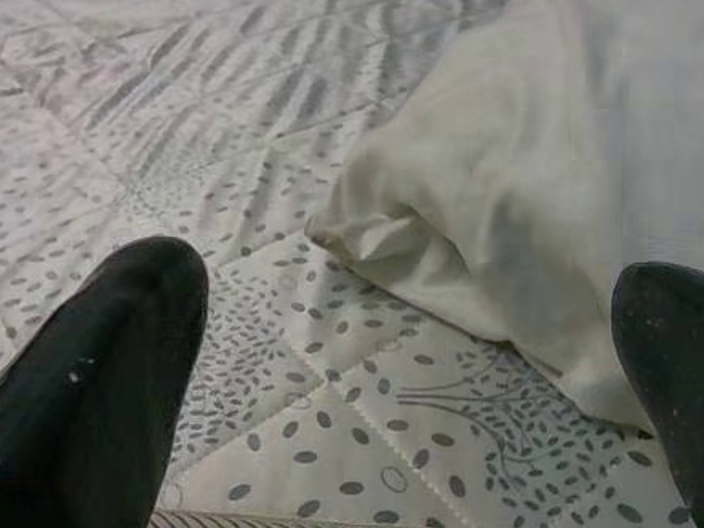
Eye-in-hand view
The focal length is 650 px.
<question>Is it the case that the point at (492, 40) is closer to the camera than the point at (688, 455)? True or false?</question>
<answer>false</answer>
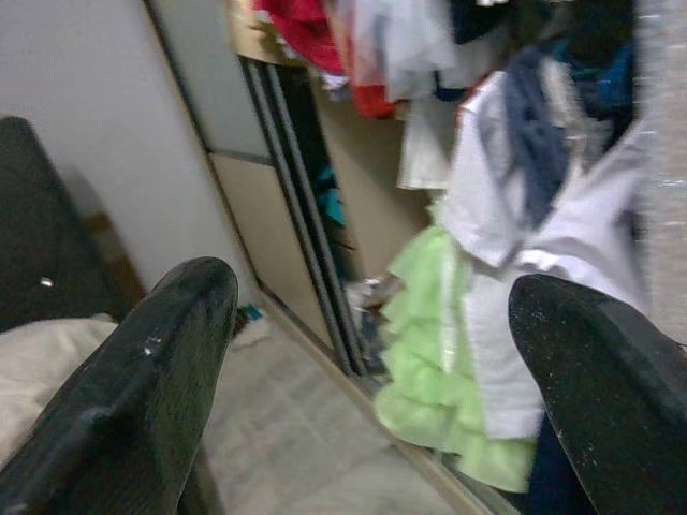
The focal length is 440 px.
<question>Is it the case that the point at (414, 363) is closer to the camera than the point at (333, 323)? True or false?</question>
<answer>true</answer>
